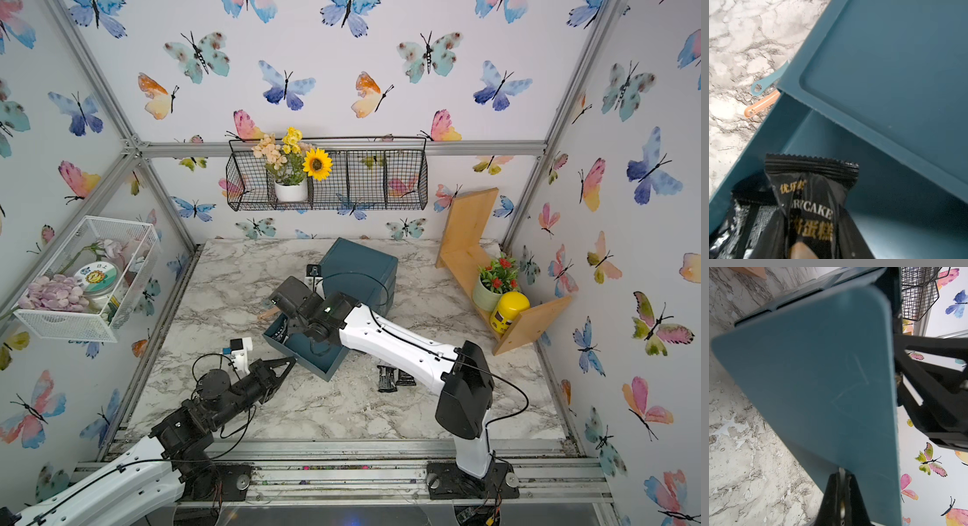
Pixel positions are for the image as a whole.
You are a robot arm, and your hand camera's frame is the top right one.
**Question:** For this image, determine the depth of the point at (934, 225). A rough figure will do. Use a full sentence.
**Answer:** The distance from the camera to the point at (934, 225) comes out to 141 mm.

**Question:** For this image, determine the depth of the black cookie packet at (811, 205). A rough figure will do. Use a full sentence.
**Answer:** The distance from the camera to the black cookie packet at (811, 205) comes out to 77 mm.

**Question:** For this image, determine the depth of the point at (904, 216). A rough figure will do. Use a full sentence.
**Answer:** The distance from the camera to the point at (904, 216) comes out to 143 mm.

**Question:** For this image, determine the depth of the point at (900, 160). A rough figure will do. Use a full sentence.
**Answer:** The distance from the camera to the point at (900, 160) comes out to 85 mm.

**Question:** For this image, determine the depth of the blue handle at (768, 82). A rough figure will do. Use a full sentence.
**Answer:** The distance from the camera to the blue handle at (768, 82) comes out to 316 mm.

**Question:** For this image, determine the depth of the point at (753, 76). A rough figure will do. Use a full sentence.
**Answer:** The distance from the camera to the point at (753, 76) comes out to 347 mm.

